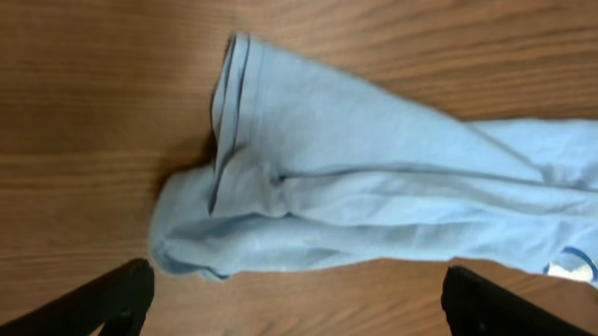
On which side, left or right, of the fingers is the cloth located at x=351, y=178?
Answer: Right
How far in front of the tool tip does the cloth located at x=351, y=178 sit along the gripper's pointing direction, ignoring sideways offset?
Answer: ~132 mm
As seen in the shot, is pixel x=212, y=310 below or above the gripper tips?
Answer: Below
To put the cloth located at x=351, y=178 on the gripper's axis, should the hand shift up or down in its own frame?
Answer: Down
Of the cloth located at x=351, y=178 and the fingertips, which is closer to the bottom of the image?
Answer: The fingertips
